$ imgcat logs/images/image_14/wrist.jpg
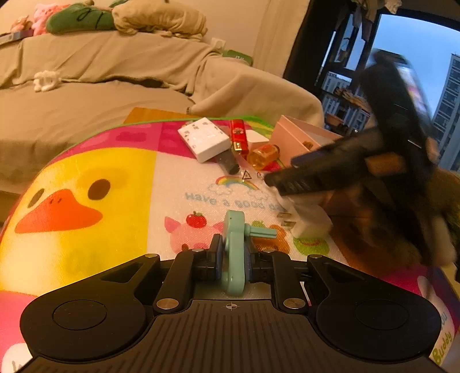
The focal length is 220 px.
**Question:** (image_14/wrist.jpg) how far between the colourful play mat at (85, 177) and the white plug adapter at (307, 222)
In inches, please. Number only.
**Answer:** 8.9

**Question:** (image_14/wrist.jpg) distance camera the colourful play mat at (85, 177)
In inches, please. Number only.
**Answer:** 7.2

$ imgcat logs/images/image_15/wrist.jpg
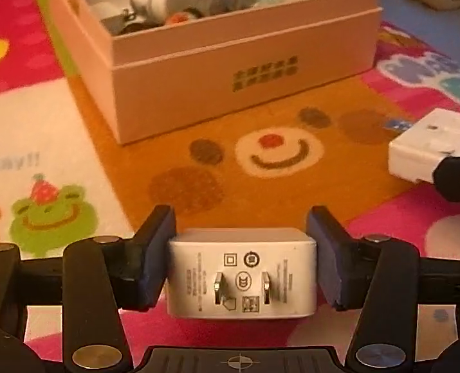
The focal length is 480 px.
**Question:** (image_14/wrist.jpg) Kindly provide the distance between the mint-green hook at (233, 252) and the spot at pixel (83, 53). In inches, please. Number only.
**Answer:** 44.5

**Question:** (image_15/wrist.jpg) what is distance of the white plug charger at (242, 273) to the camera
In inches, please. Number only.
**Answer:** 5.0

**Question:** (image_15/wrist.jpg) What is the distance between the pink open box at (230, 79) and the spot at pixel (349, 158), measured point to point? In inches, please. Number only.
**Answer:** 3.3

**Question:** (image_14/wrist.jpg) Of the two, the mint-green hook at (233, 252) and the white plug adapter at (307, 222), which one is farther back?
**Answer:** white plug adapter

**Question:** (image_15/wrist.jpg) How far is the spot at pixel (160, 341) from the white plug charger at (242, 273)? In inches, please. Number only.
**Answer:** 3.1

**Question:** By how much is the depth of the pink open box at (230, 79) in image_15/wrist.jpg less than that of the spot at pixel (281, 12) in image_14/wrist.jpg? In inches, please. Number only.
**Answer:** 16.6

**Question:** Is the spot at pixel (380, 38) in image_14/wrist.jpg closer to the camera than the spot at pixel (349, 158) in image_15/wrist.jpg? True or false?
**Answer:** False.

